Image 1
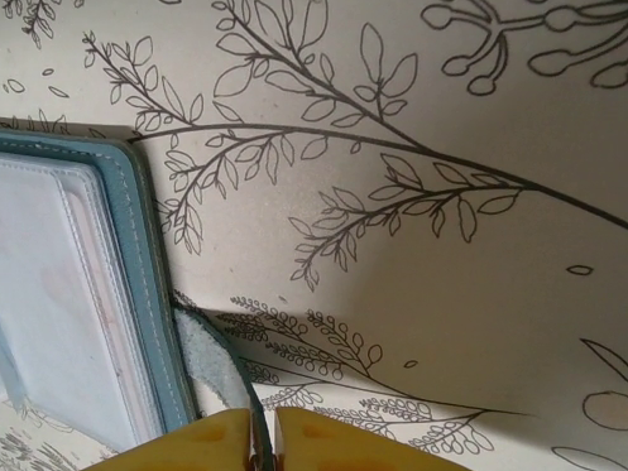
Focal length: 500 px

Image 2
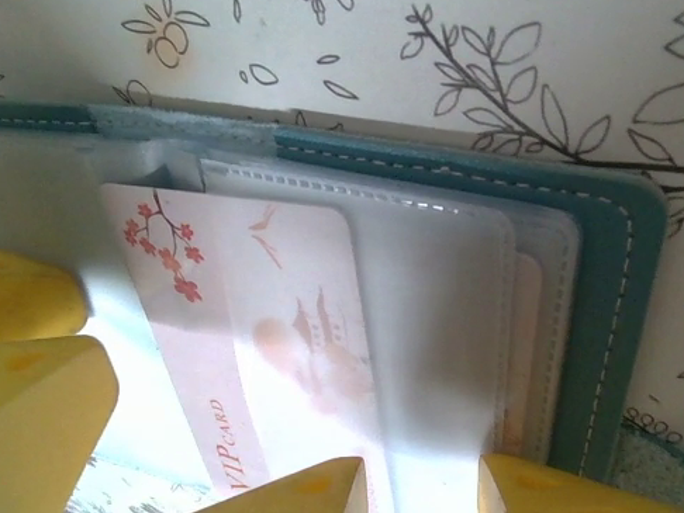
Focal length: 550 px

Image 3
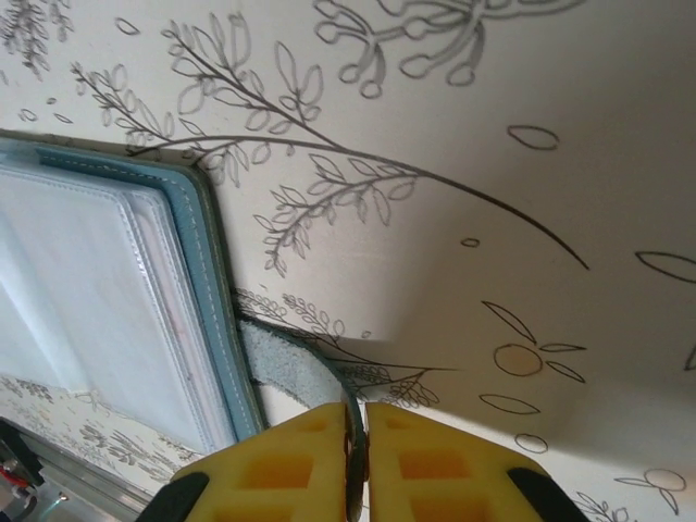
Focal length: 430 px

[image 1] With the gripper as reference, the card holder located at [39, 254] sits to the left.
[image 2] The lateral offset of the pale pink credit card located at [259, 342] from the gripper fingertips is 0.03 m left.
